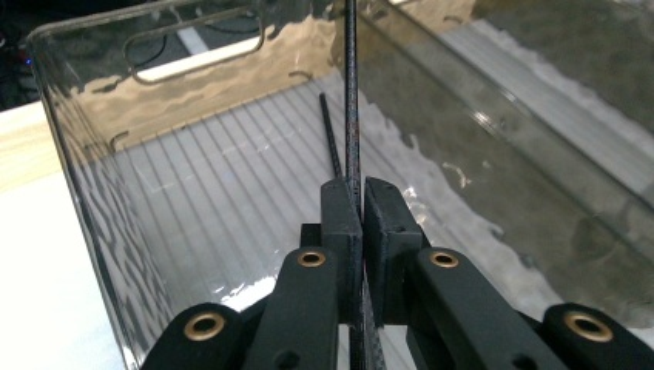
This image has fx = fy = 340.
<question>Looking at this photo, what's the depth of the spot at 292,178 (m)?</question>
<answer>0.209 metres</answer>
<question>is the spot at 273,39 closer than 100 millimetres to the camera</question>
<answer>no</answer>
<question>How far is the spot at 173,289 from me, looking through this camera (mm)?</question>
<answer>167 millimetres</answer>
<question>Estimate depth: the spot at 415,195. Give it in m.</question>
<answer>0.208 metres</answer>
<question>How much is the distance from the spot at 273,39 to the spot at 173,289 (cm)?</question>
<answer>16.9 centimetres</answer>
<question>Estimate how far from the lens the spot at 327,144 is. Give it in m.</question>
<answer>0.226 metres</answer>
